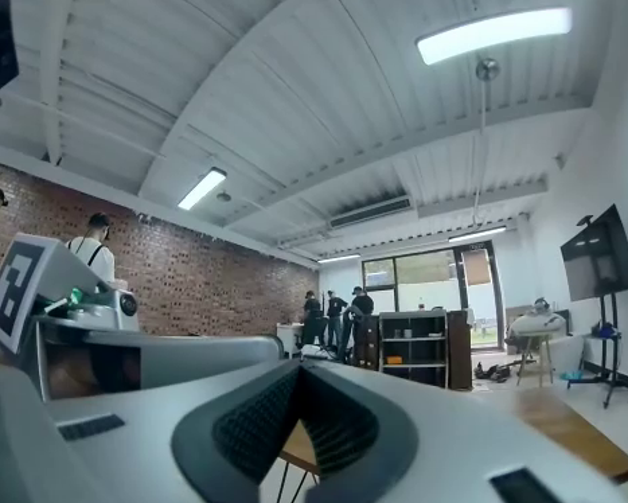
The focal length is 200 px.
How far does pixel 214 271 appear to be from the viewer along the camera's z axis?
3.586m

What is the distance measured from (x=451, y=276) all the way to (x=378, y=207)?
9.667 feet

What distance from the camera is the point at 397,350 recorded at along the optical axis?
222.8 cm

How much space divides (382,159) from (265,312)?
3.796 m

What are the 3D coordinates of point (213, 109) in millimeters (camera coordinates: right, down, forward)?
(-991, -1450, 1686)

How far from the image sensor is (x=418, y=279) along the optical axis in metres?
4.863

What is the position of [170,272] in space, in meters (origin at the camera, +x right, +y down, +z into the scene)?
(-2.395, 0.334, 2.921)

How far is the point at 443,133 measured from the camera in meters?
1.773

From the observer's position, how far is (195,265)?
330.5 centimetres

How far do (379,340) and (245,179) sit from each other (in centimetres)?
278.4

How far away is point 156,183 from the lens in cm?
257.2

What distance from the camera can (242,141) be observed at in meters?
2.144

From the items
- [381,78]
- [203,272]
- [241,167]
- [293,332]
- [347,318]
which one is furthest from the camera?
[293,332]

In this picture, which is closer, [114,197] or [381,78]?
[381,78]

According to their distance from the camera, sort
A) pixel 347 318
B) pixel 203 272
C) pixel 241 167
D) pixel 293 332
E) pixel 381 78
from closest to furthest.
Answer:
1. pixel 381 78
2. pixel 347 318
3. pixel 241 167
4. pixel 203 272
5. pixel 293 332

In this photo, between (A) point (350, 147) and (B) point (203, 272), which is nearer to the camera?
(A) point (350, 147)

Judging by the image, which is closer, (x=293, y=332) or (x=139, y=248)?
(x=139, y=248)

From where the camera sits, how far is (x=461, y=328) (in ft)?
6.125

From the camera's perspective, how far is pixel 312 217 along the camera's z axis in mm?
3906

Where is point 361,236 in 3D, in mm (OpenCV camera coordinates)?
(1135, -375, 4857)

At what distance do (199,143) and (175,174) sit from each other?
0.767m

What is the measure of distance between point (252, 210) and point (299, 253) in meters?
2.169

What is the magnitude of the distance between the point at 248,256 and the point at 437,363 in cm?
387.2
